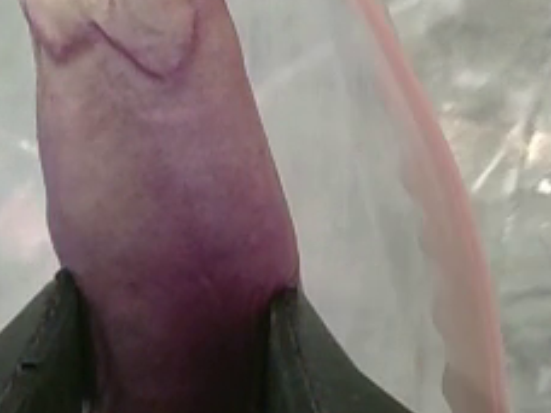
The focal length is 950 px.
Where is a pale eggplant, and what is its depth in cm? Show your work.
Position in the image: (167, 208)
Opposite edges: (50, 210), (281, 190)
Apparent size = sqrt((281 - 50)^2 + (210 - 190)^2) = 232 px
True size: about 3.4 cm
Distance from the camera = focal length * true size / apparent size = 950 * 3.4 / 232 = 13.9 cm
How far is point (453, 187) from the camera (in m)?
0.303
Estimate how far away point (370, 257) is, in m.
0.318
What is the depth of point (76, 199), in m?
0.134
